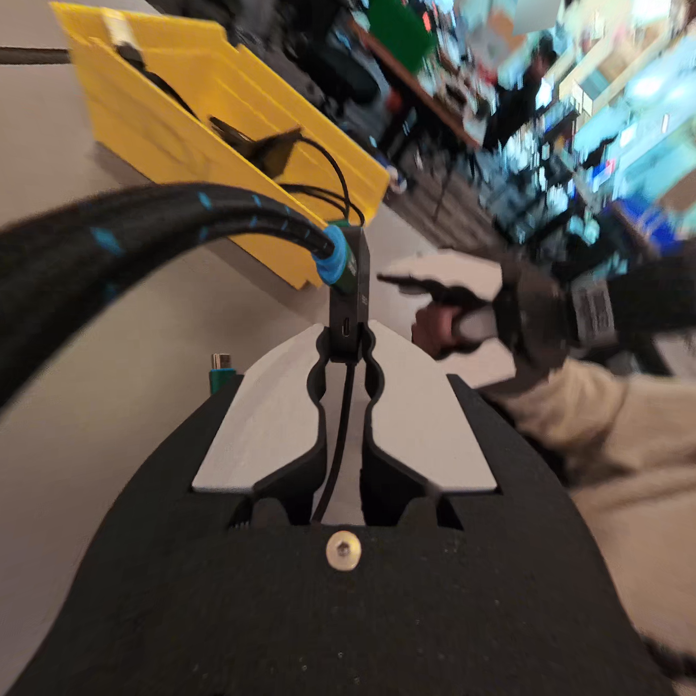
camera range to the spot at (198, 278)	294 millimeters.
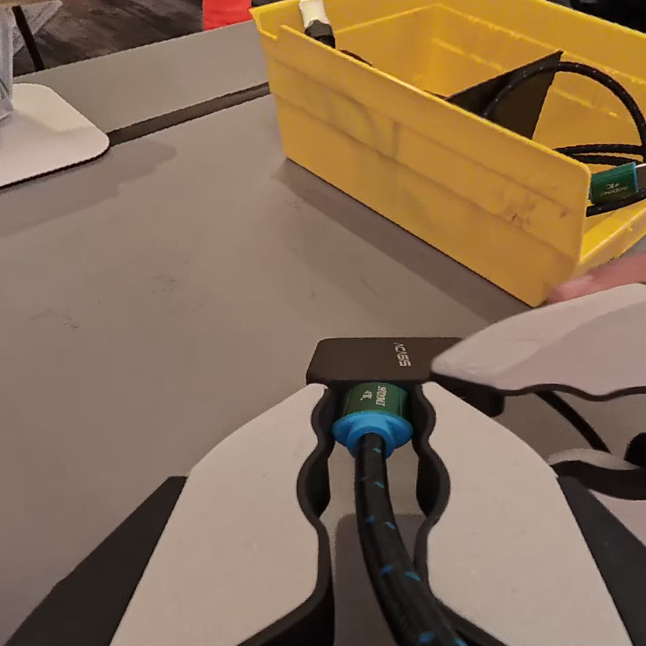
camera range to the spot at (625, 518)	116 millimeters.
